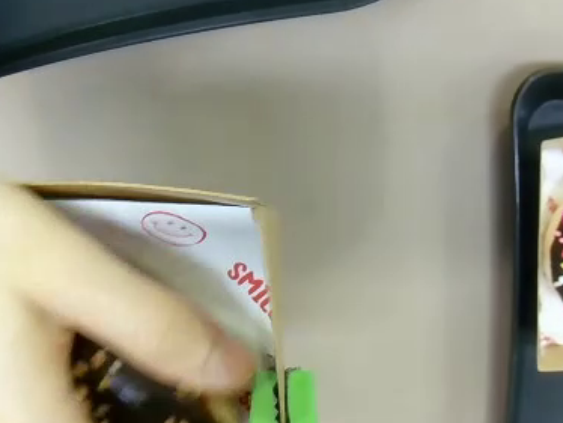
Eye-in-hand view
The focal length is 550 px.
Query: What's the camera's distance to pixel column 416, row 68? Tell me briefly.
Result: Pixel column 416, row 68 sits about 0.315 m away.
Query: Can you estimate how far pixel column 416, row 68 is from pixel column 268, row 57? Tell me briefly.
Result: It comes to 0.089 m.
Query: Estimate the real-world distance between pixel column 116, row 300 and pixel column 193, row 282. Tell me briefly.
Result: Roughly 0.022 m.
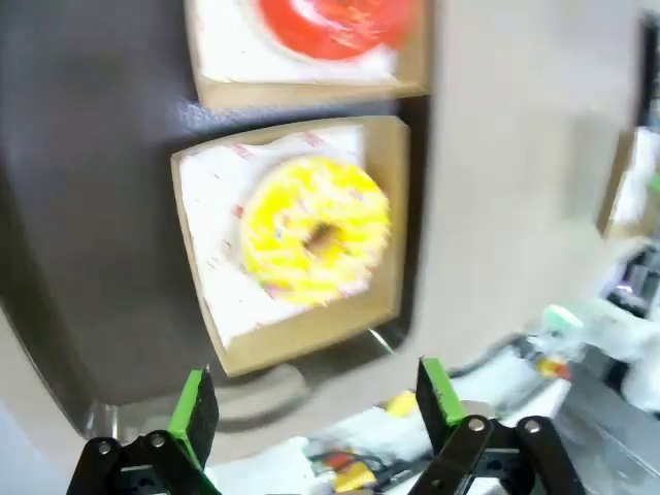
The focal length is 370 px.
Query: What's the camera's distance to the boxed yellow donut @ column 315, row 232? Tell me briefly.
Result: The boxed yellow donut @ column 315, row 232 sits about 0.228 m away.
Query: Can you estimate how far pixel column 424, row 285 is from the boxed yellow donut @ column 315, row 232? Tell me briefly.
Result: It comes to 0.163 m.
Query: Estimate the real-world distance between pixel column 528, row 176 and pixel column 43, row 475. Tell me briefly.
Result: Roughly 0.578 m.
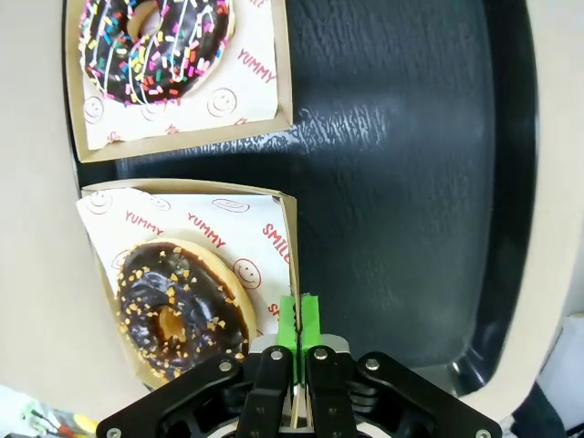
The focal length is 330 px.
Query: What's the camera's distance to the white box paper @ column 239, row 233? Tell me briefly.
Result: The white box paper @ column 239, row 233 sits about 0.148 m away.
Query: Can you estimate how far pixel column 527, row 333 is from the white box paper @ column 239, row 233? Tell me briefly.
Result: It comes to 0.259 m.
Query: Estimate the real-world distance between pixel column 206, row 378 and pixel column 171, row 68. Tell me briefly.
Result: Roughly 0.136 m.
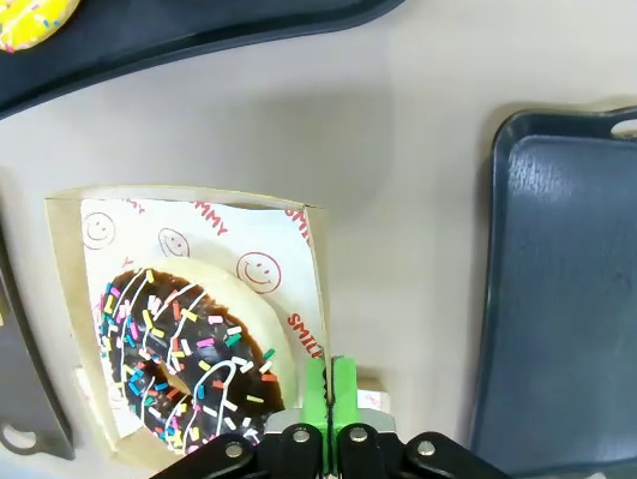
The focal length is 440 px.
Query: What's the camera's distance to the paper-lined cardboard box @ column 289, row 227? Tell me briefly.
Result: The paper-lined cardboard box @ column 289, row 227 sits about 0.139 m away.
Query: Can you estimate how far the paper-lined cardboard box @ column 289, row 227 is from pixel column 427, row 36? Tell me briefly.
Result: It comes to 0.213 m.
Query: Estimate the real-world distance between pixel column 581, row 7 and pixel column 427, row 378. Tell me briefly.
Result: Roughly 0.330 m.
